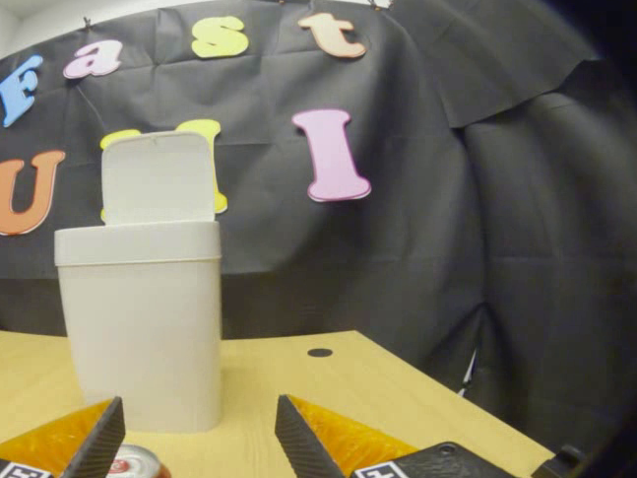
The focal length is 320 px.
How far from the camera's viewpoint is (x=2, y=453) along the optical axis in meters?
0.04

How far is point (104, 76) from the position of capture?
76.2cm

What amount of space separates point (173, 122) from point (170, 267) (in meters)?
0.69

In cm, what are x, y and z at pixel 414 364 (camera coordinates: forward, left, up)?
(84.1, -31.4, -39.2)

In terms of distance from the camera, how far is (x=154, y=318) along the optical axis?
293 mm

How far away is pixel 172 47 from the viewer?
82.9 centimetres

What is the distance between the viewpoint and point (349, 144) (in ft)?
2.73

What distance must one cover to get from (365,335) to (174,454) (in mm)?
645

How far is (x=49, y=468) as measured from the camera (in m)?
0.04

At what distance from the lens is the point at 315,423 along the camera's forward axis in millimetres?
114

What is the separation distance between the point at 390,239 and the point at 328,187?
0.740 feet

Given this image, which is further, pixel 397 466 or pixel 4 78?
pixel 4 78

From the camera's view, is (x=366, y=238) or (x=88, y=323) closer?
(x=88, y=323)

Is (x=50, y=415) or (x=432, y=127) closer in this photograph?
(x=50, y=415)

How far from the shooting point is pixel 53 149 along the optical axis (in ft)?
2.29

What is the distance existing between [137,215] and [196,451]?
42.4 cm

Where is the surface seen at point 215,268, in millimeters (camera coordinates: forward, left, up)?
(339, 116, -38)

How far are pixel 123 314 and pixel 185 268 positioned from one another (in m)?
0.09

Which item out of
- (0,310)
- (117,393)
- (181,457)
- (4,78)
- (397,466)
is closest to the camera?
(397,466)

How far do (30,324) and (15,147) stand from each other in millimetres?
715

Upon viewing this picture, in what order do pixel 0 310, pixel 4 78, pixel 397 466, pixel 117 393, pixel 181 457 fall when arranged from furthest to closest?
pixel 4 78
pixel 0 310
pixel 117 393
pixel 181 457
pixel 397 466

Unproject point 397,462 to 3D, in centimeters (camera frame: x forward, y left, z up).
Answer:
(7.4, -3.5, -7.6)

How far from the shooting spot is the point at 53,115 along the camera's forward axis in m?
0.71
